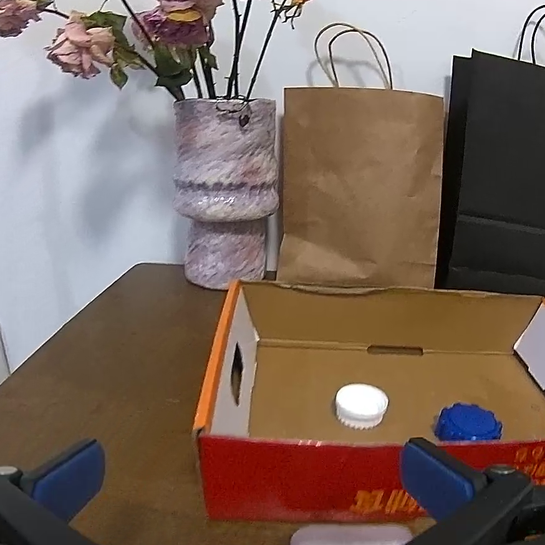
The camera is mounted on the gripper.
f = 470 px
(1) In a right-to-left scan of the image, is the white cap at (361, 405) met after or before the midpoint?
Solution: before
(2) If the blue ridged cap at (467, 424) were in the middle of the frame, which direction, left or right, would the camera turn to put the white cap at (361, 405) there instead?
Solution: left
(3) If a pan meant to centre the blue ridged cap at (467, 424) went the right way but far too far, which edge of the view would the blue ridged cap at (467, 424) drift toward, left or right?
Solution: left
